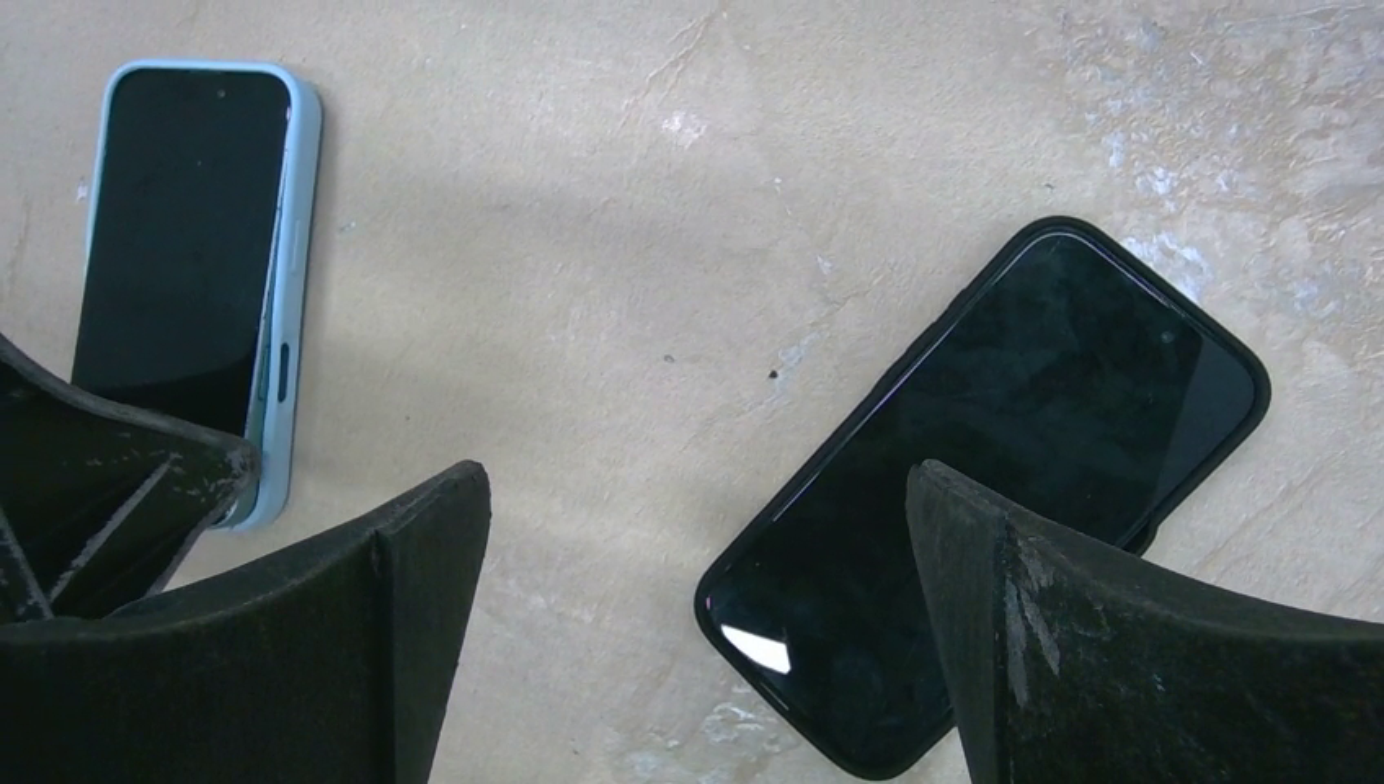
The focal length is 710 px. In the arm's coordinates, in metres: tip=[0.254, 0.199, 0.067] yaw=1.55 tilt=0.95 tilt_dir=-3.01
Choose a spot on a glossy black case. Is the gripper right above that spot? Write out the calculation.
Glossy black case: at (1060, 224)
Spot straight below the gripper: (741, 463)
Error right in the picture ≈ 0.086 m
Error up in the picture ≈ 0.063 m
Picture right, in the arm's axes = (cos(yaw), sin(yaw)) = (cos(1.55), sin(1.55)) = (0.021, 1.000)
Picture up, in the arm's axes = (-sin(yaw), cos(yaw)) = (-1.000, 0.021)
Move = error right * picture right + error up * picture up = 0.086 * (0.021, 1.000) + 0.063 * (-1.000, 0.021) = (-0.061, 0.087) m
New position = tip + move = (0.254, 0.199) + (-0.061, 0.087) = (0.193, 0.286) m
Distance to move = sqrt((-0.061)^2 + 0.087^2) = 0.106 m
Lined up (within 0.02 m)? 0.106 >= 0.02, so no
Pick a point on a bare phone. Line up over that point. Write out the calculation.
Bare phone: at (1079, 391)
Spot straight below the gripper: (741, 463)
Error right in the picture ≈ 0.089 m
Error up in the picture ≈ 0.020 m
Picture right, in the arm's axes = (cos(yaw), sin(yaw)) = (cos(1.55), sin(1.55)) = (0.021, 1.000)
Picture up, in the arm's axes = (-sin(yaw), cos(yaw)) = (-1.000, 0.021)
Move = error right * picture right + error up * picture up = 0.089 * (0.021, 1.000) + 0.020 * (-1.000, 0.021) = (-0.018, 0.089) m
New position = tip + move = (0.254, 0.199) + (-0.018, 0.089) = (0.236, 0.288) m
Distance to move = sqrt((-0.018)^2 + 0.089^2) = 0.091 m
Lined up before the move (within 0.02 m)? 0.091 >= 0.02, so no
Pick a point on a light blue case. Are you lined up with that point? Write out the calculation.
Light blue case: at (261, 502)
Spot straight below the gripper: (741, 463)
Error right in the picture ≈ -0.154 m
Error up in the picture ≈ -0.013 m
Picture right, in the arm's axes = (cos(yaw), sin(yaw)) = (cos(1.55), sin(1.55)) = (0.021, 1.000)
Picture up, in the arm's axes = (-sin(yaw), cos(yaw)) = (-1.000, 0.021)
Move = error right * picture right + error up * picture up = -0.154 * (0.021, 1.000) + (-0.013) * (-1.000, 0.021) = (0.010, -0.154) m
New position = tip + move = (0.254, 0.199) + (0.010, -0.154) = (0.264, 0.045) m
Distance to move = sqrt(0.010^2 + (-0.154)^2) = 0.154 m
Lined up (within 0.02 m)? 0.154 >= 0.02, so no
